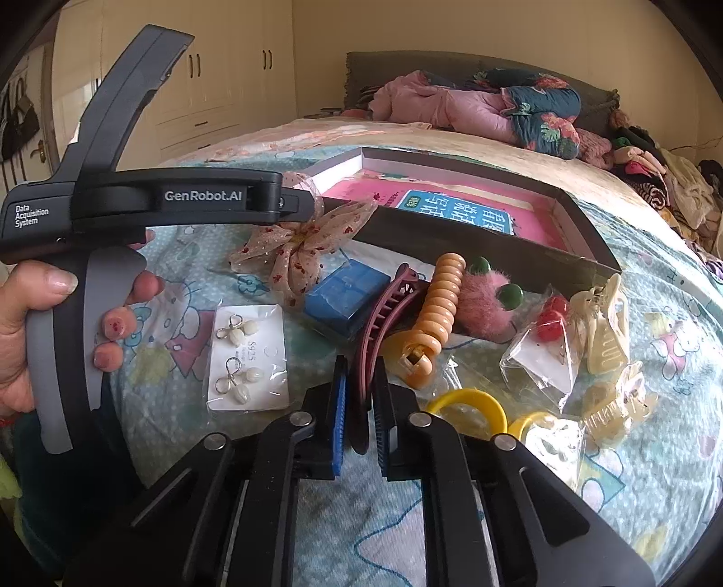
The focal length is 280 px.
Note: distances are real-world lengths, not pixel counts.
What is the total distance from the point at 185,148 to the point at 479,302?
239.4 centimetres

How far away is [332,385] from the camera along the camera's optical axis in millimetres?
98

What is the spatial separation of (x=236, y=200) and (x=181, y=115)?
2355 millimetres

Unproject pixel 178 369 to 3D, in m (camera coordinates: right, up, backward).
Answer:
(-0.107, -0.043, -0.135)

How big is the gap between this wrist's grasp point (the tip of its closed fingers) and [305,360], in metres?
0.031

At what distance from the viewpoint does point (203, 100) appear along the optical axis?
155.7cm

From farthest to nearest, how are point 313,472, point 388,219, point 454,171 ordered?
point 454,171, point 388,219, point 313,472

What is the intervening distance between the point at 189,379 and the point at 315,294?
0.289 feet

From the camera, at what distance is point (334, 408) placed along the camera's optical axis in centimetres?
8.4

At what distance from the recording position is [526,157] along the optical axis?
694 mm

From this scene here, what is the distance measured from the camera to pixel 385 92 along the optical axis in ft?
4.793

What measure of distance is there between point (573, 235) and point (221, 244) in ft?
1.165

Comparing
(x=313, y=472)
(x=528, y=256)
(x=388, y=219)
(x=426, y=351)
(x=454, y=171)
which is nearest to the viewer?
(x=313, y=472)

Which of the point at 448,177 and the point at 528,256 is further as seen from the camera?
the point at 448,177

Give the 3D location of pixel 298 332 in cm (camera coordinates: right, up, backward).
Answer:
(-3.4, -2.0, -15.1)

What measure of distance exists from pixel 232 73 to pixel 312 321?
2662 mm

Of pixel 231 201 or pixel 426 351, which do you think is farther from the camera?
pixel 426 351

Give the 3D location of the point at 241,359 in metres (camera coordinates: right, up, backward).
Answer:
(-0.058, -0.031, -0.126)

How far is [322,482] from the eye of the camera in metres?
0.093

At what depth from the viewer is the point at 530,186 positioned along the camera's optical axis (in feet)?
1.000

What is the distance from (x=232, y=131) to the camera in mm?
1952

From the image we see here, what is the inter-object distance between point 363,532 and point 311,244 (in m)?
0.164

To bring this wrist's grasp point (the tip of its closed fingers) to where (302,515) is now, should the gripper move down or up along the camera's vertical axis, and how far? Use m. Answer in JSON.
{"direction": "down", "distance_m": 0.050}

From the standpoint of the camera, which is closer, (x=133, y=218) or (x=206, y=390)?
(x=133, y=218)

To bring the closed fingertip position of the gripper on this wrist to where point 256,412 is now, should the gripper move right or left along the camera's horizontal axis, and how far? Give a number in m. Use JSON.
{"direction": "left", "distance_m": 0.049}

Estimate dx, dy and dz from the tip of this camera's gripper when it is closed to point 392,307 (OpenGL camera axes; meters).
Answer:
(0.016, 0.031, -0.009)

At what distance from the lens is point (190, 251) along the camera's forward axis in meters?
0.218
